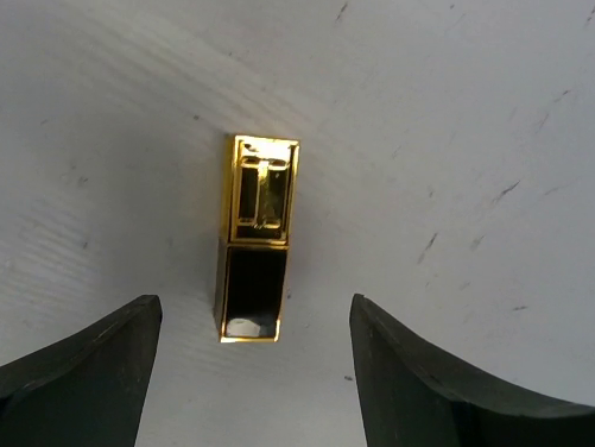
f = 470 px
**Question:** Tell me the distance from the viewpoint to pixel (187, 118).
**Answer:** About 6.6 in.

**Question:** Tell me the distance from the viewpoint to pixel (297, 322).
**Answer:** About 7.8 in.

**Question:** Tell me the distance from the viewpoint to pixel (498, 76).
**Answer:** About 7.8 in.

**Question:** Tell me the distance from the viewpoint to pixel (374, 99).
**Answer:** About 7.3 in.

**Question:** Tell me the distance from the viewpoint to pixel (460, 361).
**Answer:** About 3.6 in.

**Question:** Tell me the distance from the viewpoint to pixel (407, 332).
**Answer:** About 4.4 in.

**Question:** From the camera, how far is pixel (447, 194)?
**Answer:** About 8.0 in.

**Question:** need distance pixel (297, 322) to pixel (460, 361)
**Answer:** About 4.4 in.

